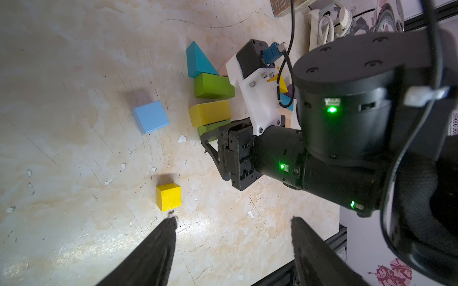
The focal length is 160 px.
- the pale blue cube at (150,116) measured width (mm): 35
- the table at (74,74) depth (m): 0.171
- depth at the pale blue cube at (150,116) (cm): 19.0
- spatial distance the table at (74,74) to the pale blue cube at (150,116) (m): 0.086
